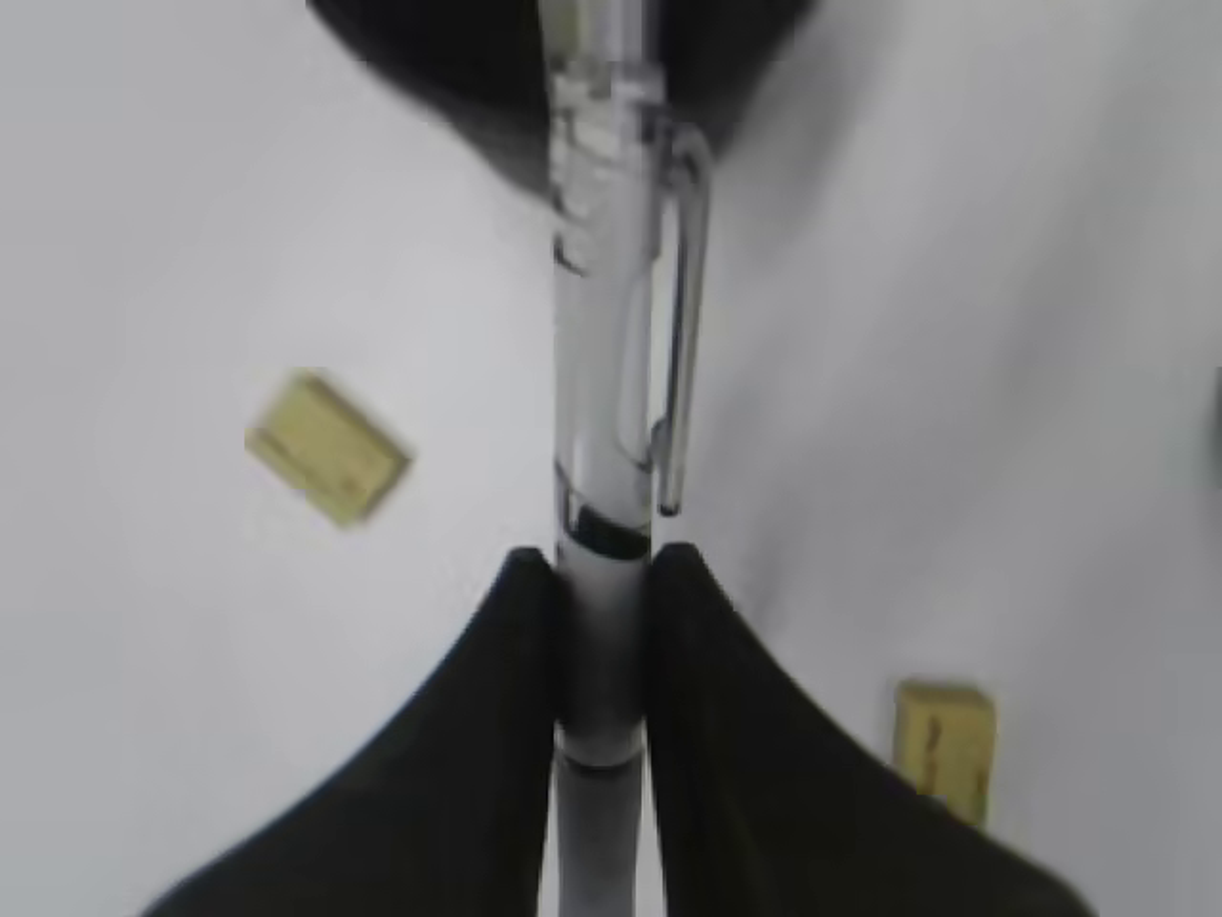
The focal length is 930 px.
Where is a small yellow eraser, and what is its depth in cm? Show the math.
Position in the image: (316, 440)
Endpoints: (274, 405), (384, 496)
Apparent size = √((384 − 274)² + (496 − 405)²) = 143 px
Actual size ≈ 3.4 cm
Distance from the camera = focal length × actual size ÷ apparent size = 930 × 3.4 ÷ 143 = 22.1 cm
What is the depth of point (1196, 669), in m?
0.233
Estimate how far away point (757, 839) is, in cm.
6.2
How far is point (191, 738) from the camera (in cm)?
24.4
